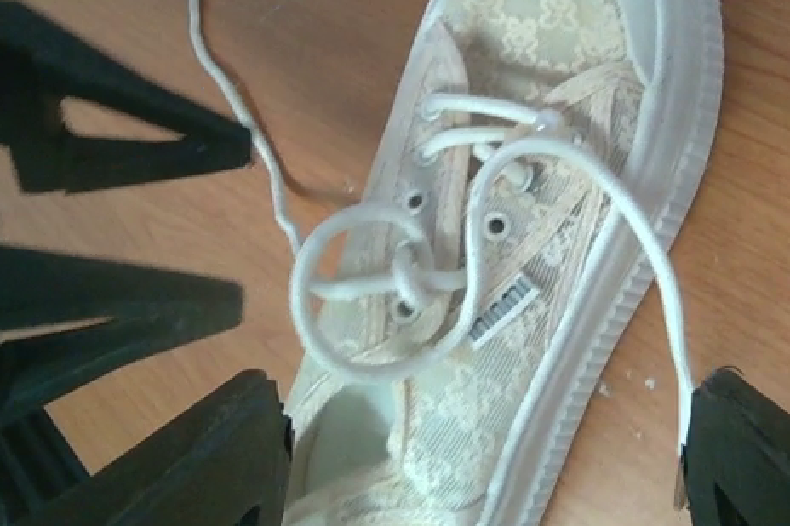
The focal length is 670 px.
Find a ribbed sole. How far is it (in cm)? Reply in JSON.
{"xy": [528, 475], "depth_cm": 20.1}
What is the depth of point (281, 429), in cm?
9.1
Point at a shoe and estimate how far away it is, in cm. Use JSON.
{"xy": [516, 220], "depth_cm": 19.2}
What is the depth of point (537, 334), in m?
0.184
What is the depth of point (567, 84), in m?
0.190
